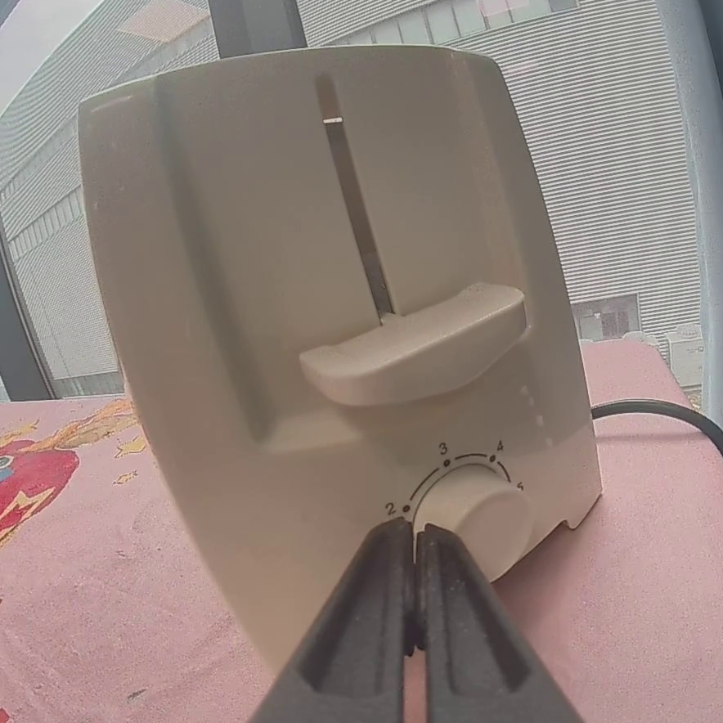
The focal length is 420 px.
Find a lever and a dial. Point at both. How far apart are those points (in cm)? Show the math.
Lever: pixel (417, 340), depth ≈ 8.2 cm
Dial: pixel (468, 502), depth ≈ 9.2 cm
Difference across the image ≈ 4.0 cm
Depth difference = 9.2 − 8.2 = 1.0 cm
Distance = √(difference across the image² + depth difference²) = √(4.0² + 1.0²) = 4.1 cm
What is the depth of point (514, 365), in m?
0.112
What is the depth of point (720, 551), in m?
0.102
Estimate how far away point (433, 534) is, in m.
0.084
